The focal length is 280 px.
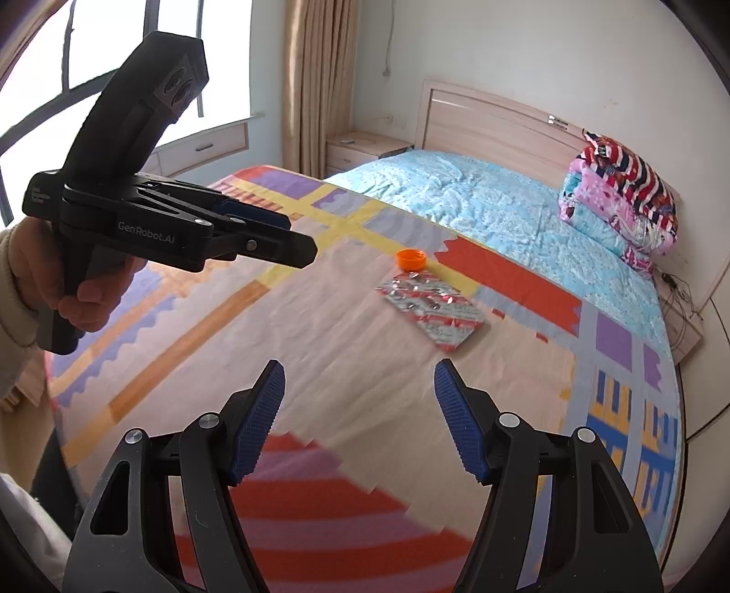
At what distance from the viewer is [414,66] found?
139.9 cm

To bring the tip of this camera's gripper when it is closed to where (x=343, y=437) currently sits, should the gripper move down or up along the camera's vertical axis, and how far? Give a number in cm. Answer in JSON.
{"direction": "down", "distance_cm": 5.5}

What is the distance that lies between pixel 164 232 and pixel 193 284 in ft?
0.665

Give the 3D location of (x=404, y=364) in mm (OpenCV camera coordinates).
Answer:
(30, 50, 208)

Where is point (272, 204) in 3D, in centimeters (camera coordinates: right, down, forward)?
(-13.2, -13.6, 37.3)

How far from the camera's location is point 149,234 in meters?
0.082

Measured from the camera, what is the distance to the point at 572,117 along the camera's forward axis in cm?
100.4

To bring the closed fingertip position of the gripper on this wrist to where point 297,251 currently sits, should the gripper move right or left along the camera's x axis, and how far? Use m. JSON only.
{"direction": "left", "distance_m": 0.037}

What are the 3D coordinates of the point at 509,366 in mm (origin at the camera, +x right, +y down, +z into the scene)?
(121, 56, 207)

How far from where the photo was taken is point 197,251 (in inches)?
3.66

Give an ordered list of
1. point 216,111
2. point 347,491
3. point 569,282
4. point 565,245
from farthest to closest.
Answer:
point 216,111 > point 565,245 > point 569,282 > point 347,491

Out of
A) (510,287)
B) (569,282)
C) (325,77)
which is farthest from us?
(325,77)

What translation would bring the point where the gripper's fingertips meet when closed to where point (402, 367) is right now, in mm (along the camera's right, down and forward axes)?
(28, 15, 77)

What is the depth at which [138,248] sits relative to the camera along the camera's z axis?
8.1cm

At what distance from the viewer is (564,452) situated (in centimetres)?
6.0

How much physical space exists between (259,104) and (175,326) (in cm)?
166.1

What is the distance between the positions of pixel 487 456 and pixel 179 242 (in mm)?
126

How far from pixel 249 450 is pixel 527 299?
11.13 inches

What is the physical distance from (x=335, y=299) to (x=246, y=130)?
161.6 cm

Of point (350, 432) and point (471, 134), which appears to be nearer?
point (350, 432)

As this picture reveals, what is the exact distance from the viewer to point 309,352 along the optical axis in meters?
0.212

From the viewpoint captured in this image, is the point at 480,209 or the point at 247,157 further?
the point at 247,157

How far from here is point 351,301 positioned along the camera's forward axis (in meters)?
0.251

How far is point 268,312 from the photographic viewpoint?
238 mm

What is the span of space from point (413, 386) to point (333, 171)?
1.904 meters

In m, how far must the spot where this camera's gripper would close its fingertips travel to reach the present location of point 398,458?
0.075

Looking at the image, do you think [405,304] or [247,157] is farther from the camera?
[247,157]
